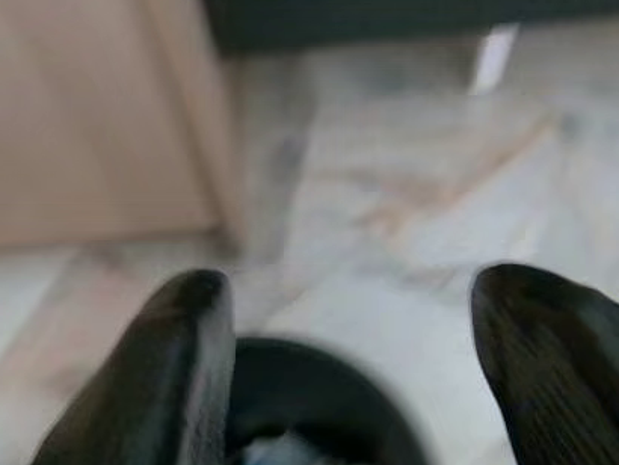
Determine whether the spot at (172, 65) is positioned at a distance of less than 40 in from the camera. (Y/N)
Y
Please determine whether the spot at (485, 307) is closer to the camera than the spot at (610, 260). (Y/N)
Y
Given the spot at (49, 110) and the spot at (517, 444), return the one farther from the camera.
spot at (49, 110)
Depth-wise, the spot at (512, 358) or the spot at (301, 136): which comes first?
spot at (512, 358)
